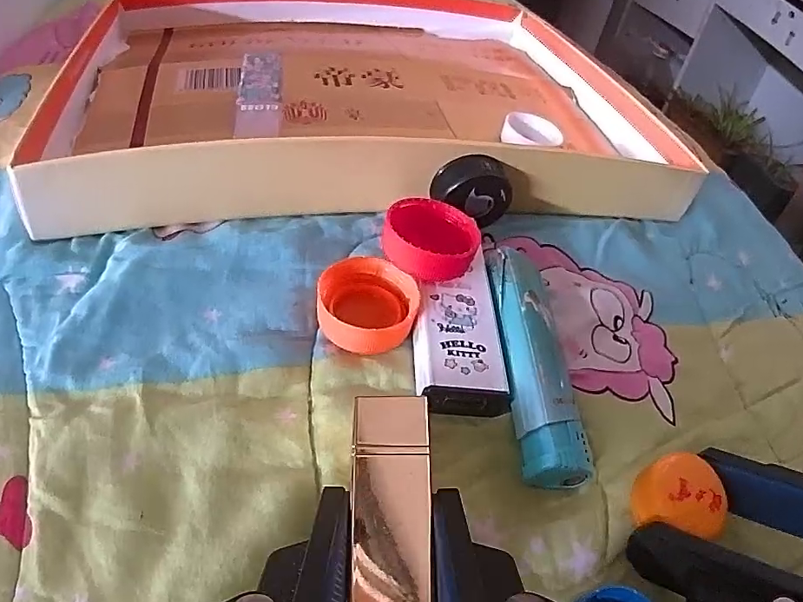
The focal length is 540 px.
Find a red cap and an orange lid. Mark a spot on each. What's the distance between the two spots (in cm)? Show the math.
Red cap: at (431, 238), depth: about 16.8 cm
Orange lid: at (368, 301), depth: about 16.3 cm
Gap across the image: about 2.9 cm
Depth gap = 16.8 - 16.3 = 0.5 cm
Distance = sqrt(gap across the image^2 + depth gap^2) = sqrt(2.9^2 + 0.5^2) = 2.9 cm
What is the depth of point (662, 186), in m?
0.219
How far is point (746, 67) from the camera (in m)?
1.159
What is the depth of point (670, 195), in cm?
22.5
